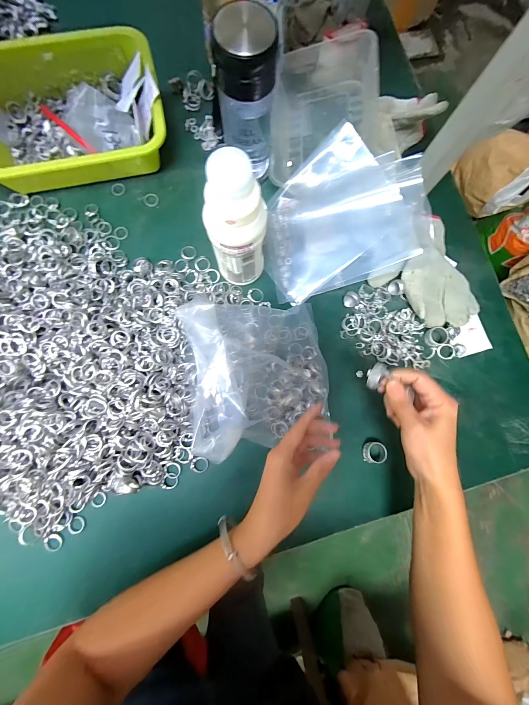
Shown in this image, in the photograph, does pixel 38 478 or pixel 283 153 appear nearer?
pixel 38 478

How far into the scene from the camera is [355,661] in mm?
853

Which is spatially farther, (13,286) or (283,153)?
(283,153)

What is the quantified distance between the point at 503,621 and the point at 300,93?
187.3 cm

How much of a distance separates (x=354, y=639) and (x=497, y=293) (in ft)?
3.606

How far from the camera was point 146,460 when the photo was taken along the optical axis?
364mm

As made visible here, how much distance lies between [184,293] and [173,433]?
0.191 meters

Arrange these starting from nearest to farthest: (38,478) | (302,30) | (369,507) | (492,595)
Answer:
(38,478) < (369,507) < (302,30) < (492,595)

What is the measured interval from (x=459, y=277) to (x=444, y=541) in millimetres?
333

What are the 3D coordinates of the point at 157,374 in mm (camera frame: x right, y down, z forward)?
(-136, 28, 360)

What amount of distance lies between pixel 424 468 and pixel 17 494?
46.4cm

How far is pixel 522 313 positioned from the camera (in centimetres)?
100.4

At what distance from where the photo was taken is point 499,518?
1169 mm

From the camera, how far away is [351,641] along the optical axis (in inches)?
34.95

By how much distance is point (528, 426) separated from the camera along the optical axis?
414 millimetres

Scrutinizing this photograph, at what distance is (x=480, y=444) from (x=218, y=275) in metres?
0.451

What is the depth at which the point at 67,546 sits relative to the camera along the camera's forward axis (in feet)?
1.227

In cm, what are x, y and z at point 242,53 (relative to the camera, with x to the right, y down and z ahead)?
(-2.2, -30.0, 28.3)

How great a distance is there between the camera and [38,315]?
1.201 ft

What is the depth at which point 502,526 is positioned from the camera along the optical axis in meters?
1.160

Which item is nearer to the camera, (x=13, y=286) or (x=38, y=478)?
(x=38, y=478)

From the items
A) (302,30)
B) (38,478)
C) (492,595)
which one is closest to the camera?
(38,478)

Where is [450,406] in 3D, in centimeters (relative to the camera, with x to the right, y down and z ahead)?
(18.3, 5.3, 27.9)
